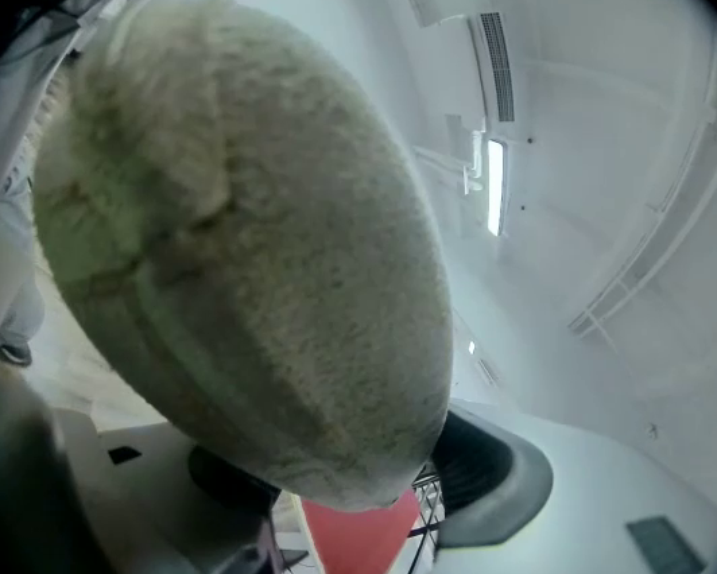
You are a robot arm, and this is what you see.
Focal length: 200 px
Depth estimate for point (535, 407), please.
213.7 centimeters

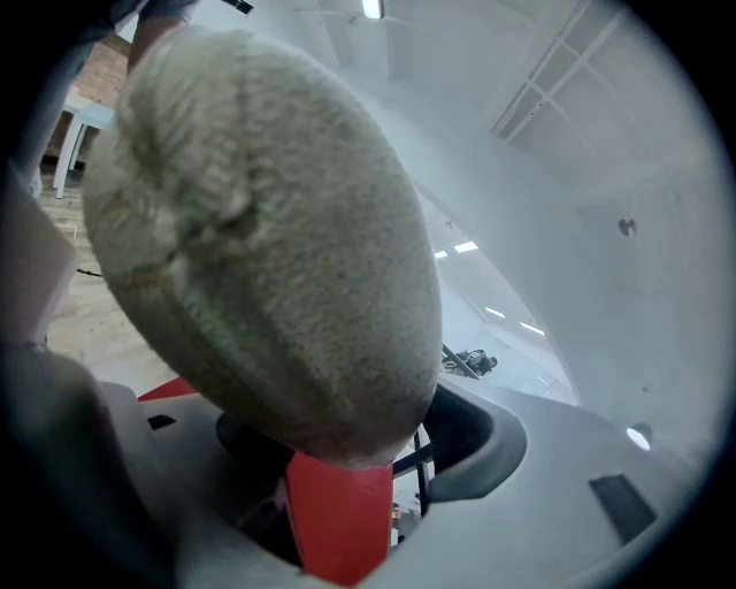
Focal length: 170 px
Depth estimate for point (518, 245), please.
191.3 centimeters

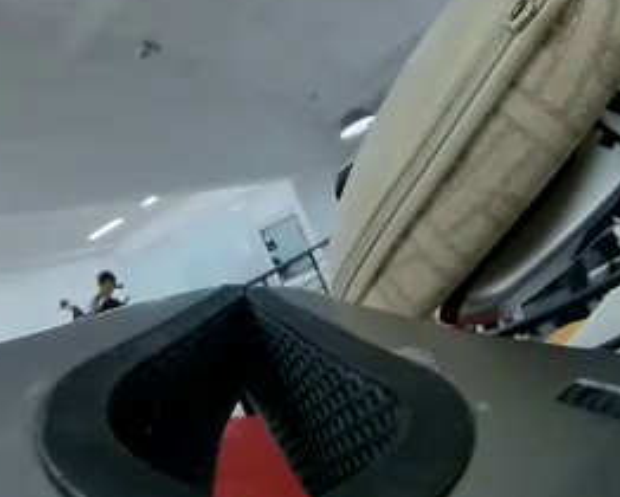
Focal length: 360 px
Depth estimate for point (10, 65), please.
223.6 centimeters

